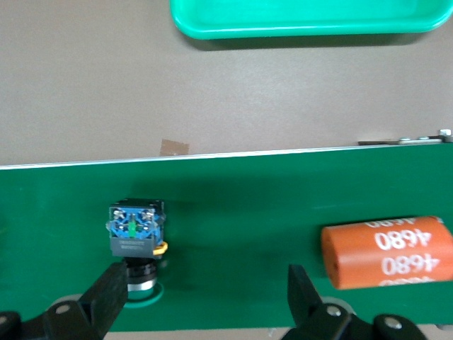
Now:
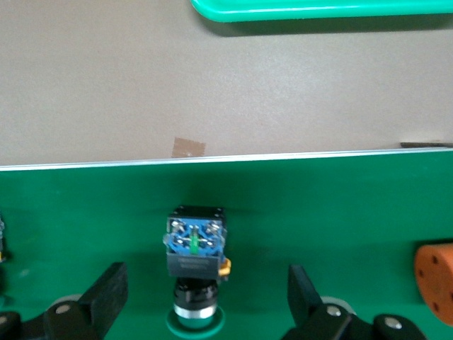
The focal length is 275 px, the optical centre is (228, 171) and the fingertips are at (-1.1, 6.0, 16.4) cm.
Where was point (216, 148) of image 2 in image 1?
[199, 148]
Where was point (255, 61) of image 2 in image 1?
[232, 72]
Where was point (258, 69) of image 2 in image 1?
[234, 79]
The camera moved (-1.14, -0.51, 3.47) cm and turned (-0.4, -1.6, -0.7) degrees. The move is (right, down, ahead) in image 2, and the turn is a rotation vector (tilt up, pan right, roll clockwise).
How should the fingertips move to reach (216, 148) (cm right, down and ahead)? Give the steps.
Same point in image 1: (199, 148)
Lens distortion: small
Corrected for the turn = (199, 148) rotated by (0.4, 1.6, 0.7) degrees = (207, 146)
Disparity in x = 207 − 216 = -9 px, too small to triangulate
Depth ≈ 25.1 cm
Right of the camera = (x − centre x) × depth / focal length = (216 − 228) × 25.1 / 275 = -1.1 cm
Down from the camera = (y − centre y) × depth / focal length = (148 − 171) × 25.1 / 275 = -2.1 cm
From the fingertips = (right, down, depth) − fingertips = (-1.1, -2.1, 25.1) − (-1.1, 6.0, 16.4) = (0.0, -8.1, 8.7) cm
Would the fingertips close on that exact spot? no
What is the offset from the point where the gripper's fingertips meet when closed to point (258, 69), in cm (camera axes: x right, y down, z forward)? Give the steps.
Same point in image 1: (234, 79)
Lens distortion: small
Corrected for the turn = (234, 79) rotated by (0.4, 1.6, 0.7) degrees = (243, 77)
Disparity in x = 243 − 258 = -15 px
Pixels from centre = 243 − 228 = 15 px
Depth = (focal length × move right − pixels from centre × move ahead) / disparity = (275 × (-1.14) − 15 × 3.47) / (-15) = (-313.5 − 52.05) / (-15) = -365.55 / (-15) = 24.4 cm
Right of the camera = (x − centre x) × depth / focal length = (258 − 228) × 24.4 / 275 = 2.7 cm
Down from the camera = (y − centre y) × depth / focal length = (69 − 171) × 24.4 / 275 = -9.1 cm
From the fingertips = (right, down, depth) − fingertips = (2.7, -9.1, 24.4) − (-1.1, 6.0, 16.4) = (3.8, -15.1, 8.0) cm
Would the fingertips close on that exact spot? no
